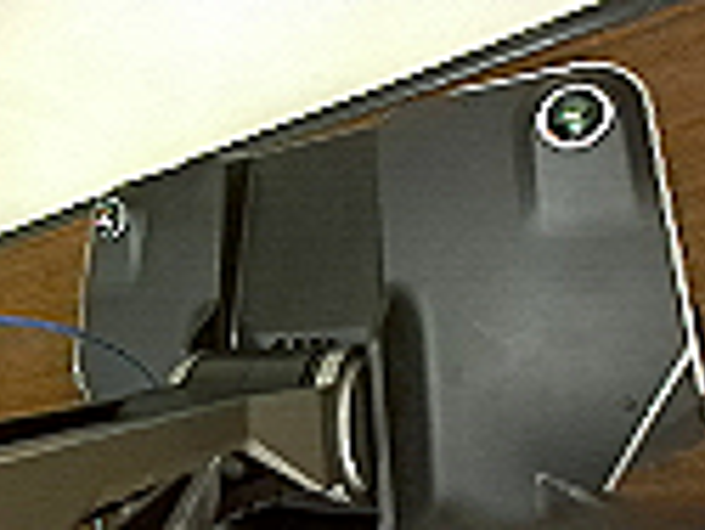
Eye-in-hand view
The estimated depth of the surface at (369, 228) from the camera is 21.1 in.
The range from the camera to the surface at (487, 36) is 26.7 in.
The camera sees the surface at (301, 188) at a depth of 23.3 in.
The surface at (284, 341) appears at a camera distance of 21.2 in.
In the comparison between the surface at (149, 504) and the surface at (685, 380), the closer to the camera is the surface at (149, 504).
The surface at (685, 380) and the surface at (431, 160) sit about 10.3 in from each other.
